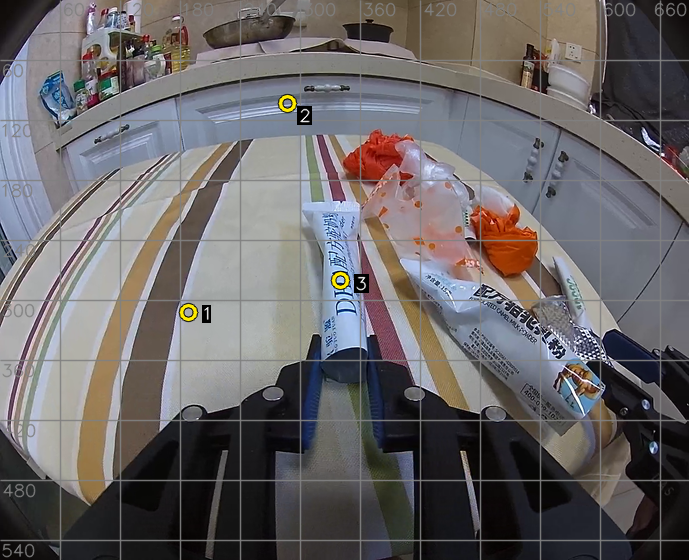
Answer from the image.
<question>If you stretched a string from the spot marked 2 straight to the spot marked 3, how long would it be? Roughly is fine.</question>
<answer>Roughly 25 inches.</answer>
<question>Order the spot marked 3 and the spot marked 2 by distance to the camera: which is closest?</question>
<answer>The spot marked 3 sits closer.</answer>
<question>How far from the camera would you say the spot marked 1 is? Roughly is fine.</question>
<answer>The depth is 6 inches.</answer>
